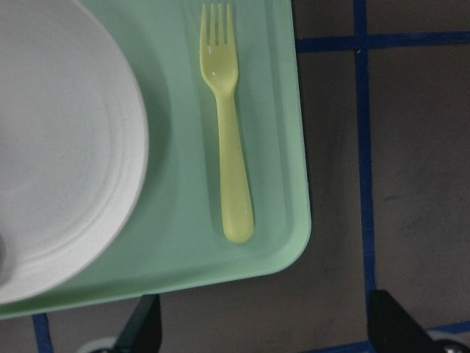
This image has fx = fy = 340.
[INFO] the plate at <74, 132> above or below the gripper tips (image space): above
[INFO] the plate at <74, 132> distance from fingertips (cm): 15.6
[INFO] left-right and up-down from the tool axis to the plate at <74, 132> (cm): left: 11.7; up: 8.0
